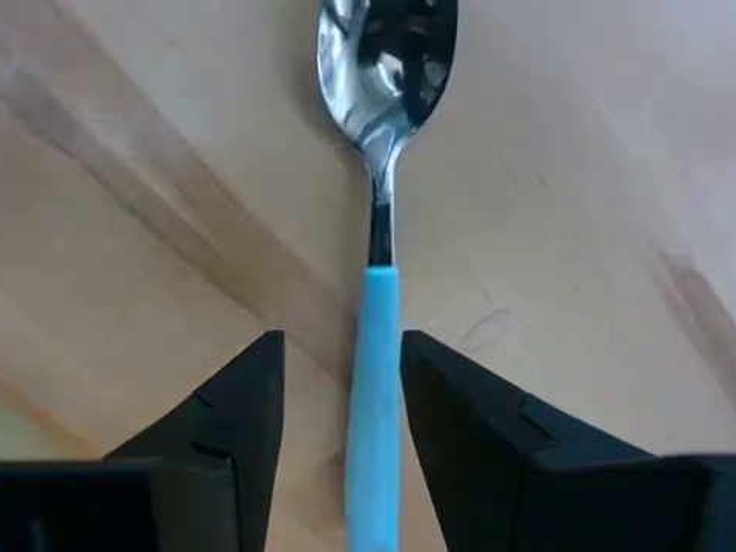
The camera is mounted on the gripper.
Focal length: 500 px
Input: which direction should the robot hand go, and how much, to face the spoon @ [382, 183] straight on
Output: 0.6 cm right / 3.5 cm up
Input: how far do the fingers have to go forward to get to the spoon @ [382, 183]
Output: 2.2 cm
